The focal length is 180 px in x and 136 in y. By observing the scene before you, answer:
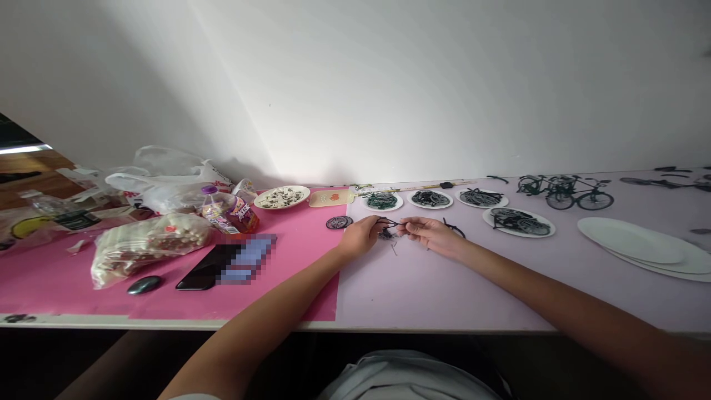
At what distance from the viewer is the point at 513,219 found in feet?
1.571

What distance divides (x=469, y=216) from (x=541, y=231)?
0.514 ft

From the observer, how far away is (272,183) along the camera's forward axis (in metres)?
0.813

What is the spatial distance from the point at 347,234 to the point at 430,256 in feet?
0.659

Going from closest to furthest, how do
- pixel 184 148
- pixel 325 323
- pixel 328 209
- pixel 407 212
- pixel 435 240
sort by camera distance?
pixel 325 323 < pixel 435 240 < pixel 407 212 < pixel 328 209 < pixel 184 148

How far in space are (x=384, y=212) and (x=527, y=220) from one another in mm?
384

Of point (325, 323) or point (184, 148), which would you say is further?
point (184, 148)

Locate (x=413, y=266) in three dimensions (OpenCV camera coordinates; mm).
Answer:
(127, 188, 375)

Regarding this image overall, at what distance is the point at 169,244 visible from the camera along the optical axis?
17.40 inches

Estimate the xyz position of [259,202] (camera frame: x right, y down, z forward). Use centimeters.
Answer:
(-35.0, 0.9, 64.2)

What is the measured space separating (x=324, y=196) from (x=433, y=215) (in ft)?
1.345

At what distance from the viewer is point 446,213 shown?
0.538m

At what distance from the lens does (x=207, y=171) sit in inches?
26.14

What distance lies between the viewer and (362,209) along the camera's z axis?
59.1 centimetres

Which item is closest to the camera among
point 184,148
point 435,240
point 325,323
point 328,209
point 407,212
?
point 325,323

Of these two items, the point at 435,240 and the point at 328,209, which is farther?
the point at 328,209

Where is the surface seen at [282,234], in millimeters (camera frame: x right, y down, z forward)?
(-211, 133, 512)

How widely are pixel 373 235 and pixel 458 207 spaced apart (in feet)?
1.135

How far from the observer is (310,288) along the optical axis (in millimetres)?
299

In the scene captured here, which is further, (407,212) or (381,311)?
(407,212)

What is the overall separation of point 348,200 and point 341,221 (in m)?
0.157

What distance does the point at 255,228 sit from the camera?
0.536 metres

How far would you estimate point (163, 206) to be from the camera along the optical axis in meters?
0.566
